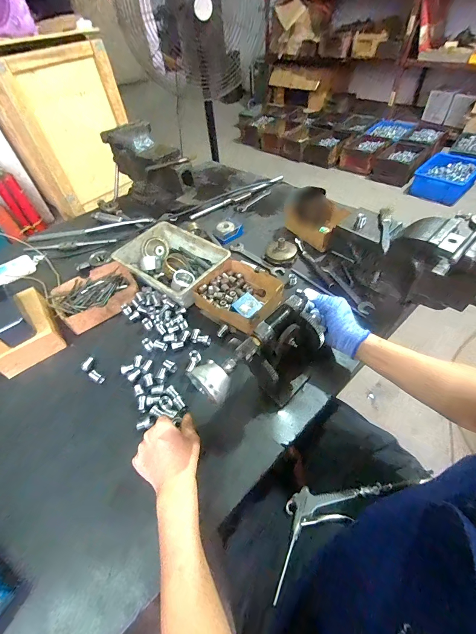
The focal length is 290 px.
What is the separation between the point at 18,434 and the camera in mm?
495

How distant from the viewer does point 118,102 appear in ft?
6.196

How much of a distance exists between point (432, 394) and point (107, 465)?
0.517m

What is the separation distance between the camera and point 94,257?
2.531 feet

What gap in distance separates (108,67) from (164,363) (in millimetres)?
2111

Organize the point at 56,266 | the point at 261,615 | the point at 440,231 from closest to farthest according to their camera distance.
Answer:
1. the point at 261,615
2. the point at 440,231
3. the point at 56,266

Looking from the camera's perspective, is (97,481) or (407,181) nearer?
(97,481)

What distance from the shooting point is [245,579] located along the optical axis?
16.13 inches

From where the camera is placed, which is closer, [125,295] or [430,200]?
[125,295]

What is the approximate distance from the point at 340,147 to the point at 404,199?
25.94 inches

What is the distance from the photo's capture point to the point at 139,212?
40.21 inches

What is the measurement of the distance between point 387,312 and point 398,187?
85.05 inches

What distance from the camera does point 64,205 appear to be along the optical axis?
206.6 centimetres

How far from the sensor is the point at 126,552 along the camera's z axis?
1.274 feet

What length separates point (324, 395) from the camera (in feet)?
1.631

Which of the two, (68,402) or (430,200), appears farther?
(430,200)

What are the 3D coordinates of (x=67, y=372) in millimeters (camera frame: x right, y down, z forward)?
(-335, 109, 573)

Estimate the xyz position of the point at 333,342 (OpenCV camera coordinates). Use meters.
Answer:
(0.163, 0.044, 0.499)

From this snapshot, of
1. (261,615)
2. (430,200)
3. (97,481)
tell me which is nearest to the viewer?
(261,615)

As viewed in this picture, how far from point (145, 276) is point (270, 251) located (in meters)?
0.311

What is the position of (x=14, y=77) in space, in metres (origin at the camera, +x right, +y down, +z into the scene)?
(-1.150, -1.235, 1.496)

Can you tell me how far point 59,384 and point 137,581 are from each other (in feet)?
1.167

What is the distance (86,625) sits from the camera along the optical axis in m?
0.335
